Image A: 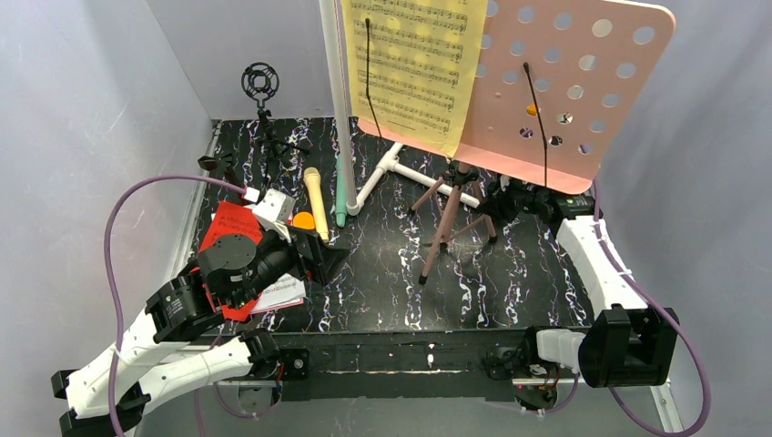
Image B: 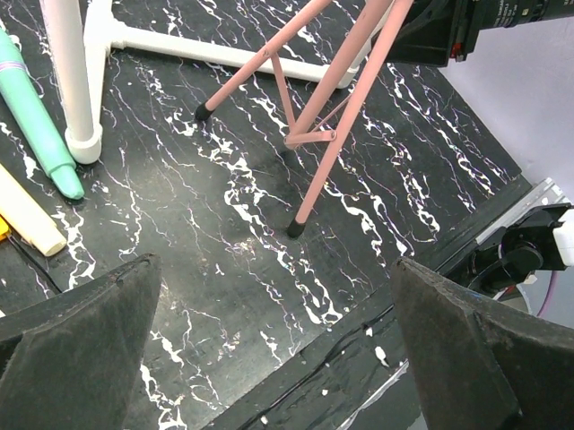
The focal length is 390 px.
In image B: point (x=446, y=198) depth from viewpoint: 637mm
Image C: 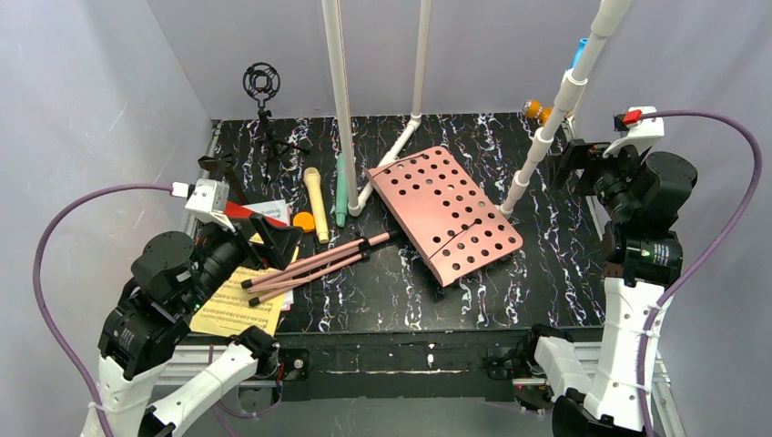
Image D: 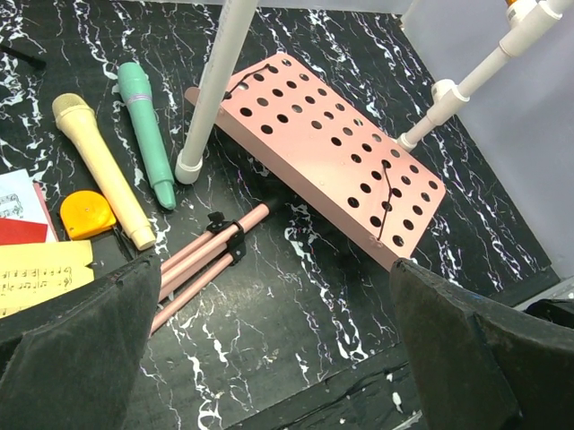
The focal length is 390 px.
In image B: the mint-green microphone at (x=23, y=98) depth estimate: 425mm
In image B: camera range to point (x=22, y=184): 422mm
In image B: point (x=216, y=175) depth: 509mm
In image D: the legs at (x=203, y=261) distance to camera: 488mm
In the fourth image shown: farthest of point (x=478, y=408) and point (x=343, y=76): Point (x=343, y=76)
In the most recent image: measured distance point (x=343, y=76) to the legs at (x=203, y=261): 519mm
